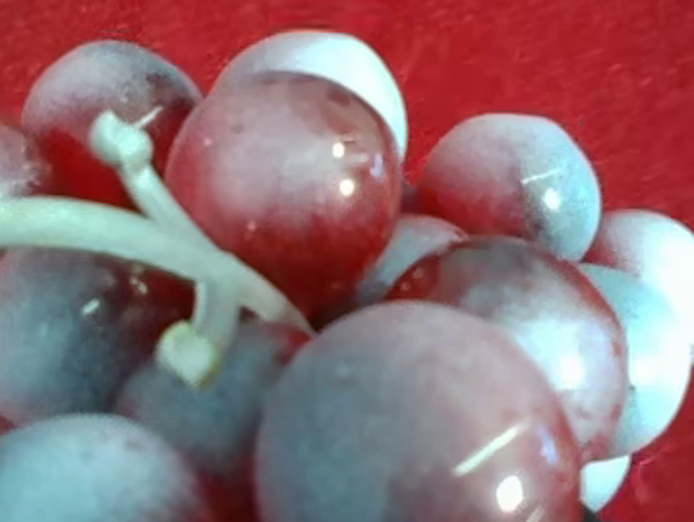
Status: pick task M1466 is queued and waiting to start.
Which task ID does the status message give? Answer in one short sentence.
The task ID is M1466.
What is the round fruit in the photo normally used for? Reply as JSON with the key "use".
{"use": "eating fresh, or making things like juice"}
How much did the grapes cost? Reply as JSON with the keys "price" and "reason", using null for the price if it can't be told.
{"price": null, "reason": "The photo can't show what the grapes cost."}
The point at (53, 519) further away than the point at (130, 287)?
no
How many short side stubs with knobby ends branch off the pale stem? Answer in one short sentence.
Two short stubs with knobby ends branch off the stem.
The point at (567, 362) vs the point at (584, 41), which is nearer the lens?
That would be the point at (567, 362).
